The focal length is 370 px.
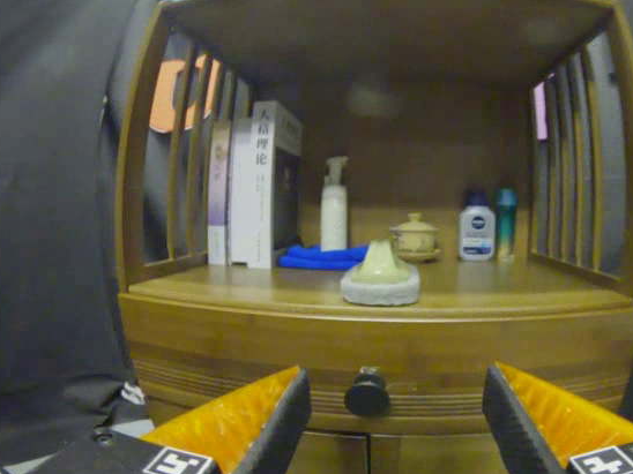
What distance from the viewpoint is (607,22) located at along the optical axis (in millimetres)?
262

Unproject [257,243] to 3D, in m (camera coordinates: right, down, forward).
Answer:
(-0.087, 0.012, 0.533)

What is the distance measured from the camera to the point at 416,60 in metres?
0.52

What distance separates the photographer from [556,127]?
0.47 meters

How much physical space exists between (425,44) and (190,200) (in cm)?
42.5

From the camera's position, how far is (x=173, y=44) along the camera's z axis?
1.10 meters

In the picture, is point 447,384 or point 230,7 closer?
point 447,384

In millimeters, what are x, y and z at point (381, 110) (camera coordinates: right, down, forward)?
(111, -267, 637)

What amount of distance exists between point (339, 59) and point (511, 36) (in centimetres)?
27.3

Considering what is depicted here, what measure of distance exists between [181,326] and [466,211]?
483 mm

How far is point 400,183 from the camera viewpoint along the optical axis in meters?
0.64

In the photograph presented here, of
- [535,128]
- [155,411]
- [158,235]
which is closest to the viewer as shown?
[155,411]

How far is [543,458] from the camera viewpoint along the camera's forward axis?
67mm

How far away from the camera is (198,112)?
0.50 meters

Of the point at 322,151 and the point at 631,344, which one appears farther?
the point at 322,151

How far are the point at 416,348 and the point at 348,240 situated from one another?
385 mm

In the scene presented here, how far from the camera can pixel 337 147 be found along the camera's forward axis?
660mm
